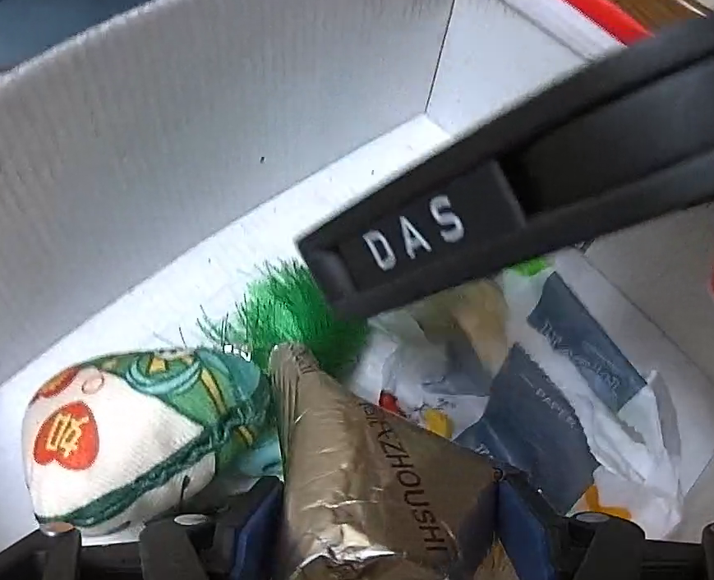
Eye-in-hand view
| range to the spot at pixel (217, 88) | 191 mm. |
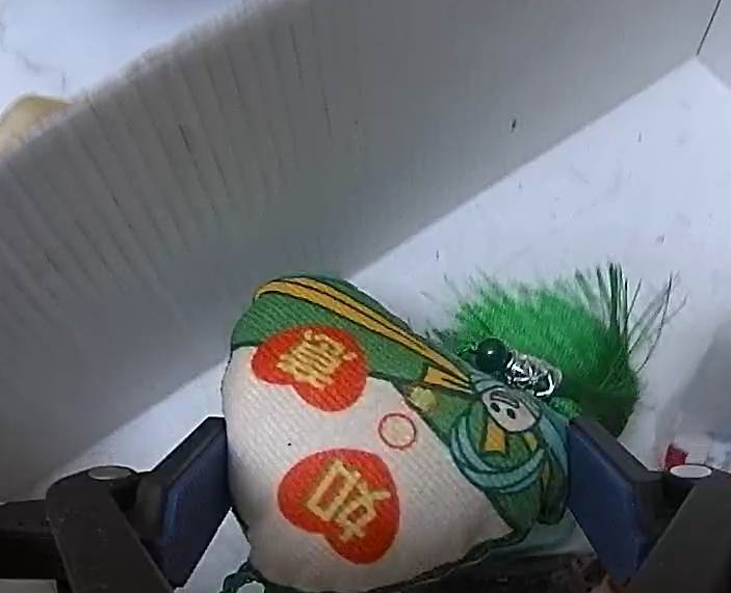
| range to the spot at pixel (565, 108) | 227 mm. |
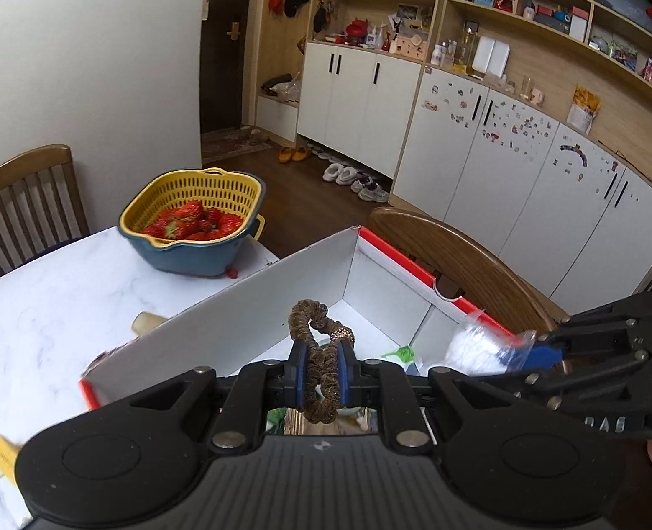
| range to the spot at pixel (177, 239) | 335 mm. |
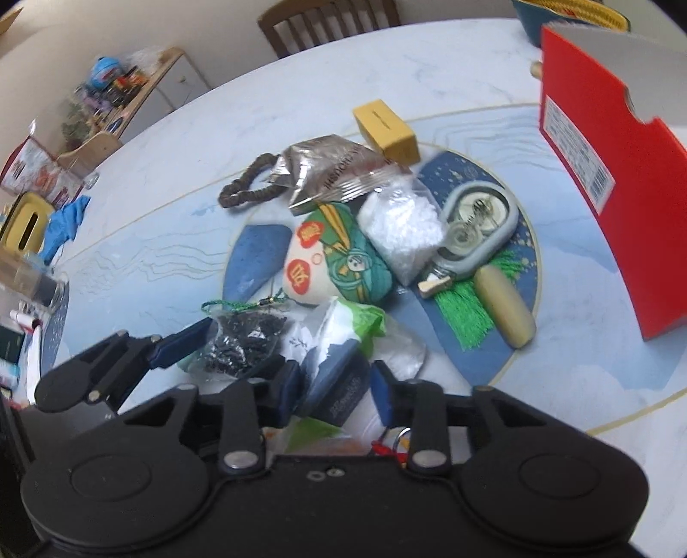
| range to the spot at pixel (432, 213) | 182 mm. |
